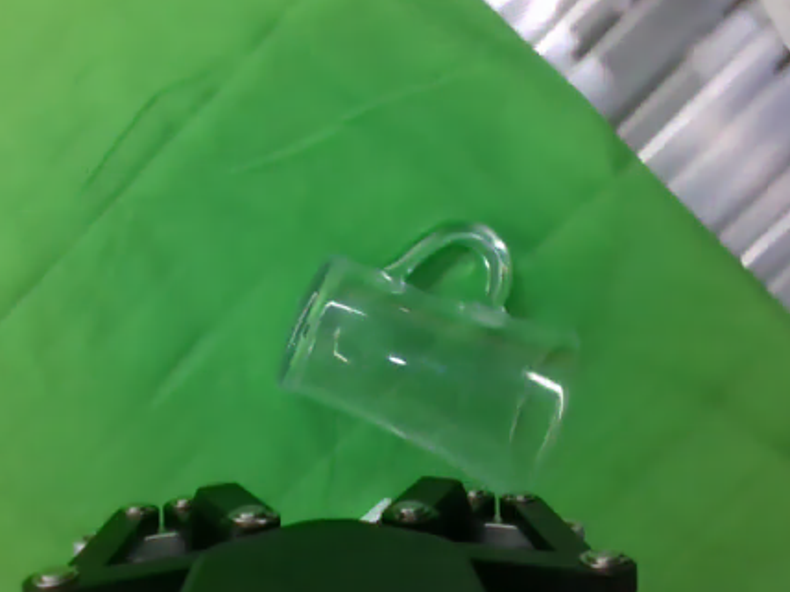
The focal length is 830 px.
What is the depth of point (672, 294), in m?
0.449
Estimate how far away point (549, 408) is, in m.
0.459
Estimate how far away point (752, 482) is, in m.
0.463
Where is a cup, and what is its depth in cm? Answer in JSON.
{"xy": [419, 360], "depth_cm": 45.6}
